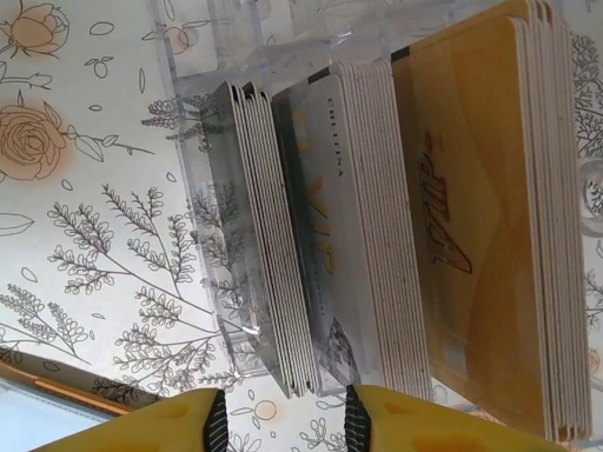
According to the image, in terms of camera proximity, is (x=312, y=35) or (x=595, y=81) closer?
(x=312, y=35)

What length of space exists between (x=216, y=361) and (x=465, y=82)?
0.458 feet

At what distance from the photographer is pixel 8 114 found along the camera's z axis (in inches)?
6.20

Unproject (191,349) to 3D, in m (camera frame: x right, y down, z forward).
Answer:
(-0.044, 0.049, 0.181)

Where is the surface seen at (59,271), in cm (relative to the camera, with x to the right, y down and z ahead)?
(-9.1, 1.7, 16.8)

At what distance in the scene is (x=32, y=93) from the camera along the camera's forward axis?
158 mm

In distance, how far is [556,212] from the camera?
88mm

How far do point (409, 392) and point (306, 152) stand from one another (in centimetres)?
6.5

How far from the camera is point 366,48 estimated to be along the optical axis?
0.576 feet

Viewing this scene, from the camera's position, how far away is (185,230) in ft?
0.570

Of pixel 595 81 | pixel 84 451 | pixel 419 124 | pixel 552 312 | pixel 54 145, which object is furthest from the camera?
pixel 595 81

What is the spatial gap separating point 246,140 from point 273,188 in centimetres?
1.4

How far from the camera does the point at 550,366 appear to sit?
9.1 cm

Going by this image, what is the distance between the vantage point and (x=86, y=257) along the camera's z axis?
169 mm

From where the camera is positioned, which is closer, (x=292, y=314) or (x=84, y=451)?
(x=84, y=451)

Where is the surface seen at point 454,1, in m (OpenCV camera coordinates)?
(0.058, -0.086, 0.179)

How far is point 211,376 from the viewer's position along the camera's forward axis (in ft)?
0.603

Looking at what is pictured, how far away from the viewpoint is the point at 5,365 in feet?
0.539

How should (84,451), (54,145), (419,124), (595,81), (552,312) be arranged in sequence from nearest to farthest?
1. (84,451)
2. (552,312)
3. (419,124)
4. (54,145)
5. (595,81)

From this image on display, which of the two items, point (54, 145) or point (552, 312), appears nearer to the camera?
point (552, 312)

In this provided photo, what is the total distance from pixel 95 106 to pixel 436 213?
0.124 meters

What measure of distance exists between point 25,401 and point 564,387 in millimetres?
171

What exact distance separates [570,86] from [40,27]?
0.162 metres
